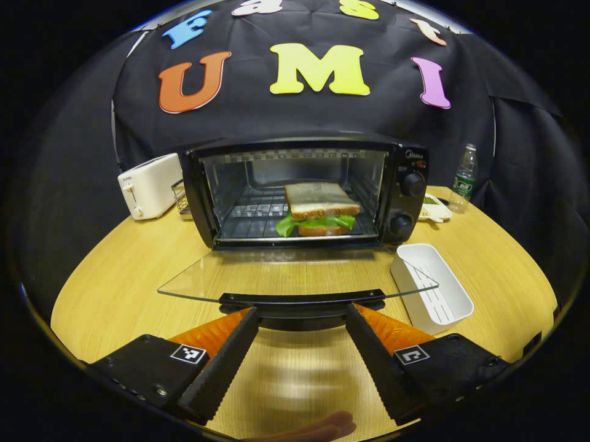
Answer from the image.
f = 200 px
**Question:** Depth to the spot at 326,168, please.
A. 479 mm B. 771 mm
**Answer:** A. 479 mm

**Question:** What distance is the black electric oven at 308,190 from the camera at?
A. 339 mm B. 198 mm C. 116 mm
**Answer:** A. 339 mm

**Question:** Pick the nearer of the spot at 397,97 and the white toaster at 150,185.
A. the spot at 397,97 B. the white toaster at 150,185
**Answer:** B. the white toaster at 150,185

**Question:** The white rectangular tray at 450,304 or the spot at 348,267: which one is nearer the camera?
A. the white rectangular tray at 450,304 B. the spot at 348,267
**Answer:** A. the white rectangular tray at 450,304

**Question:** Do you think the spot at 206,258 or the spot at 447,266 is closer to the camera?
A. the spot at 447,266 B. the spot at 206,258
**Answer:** A. the spot at 447,266

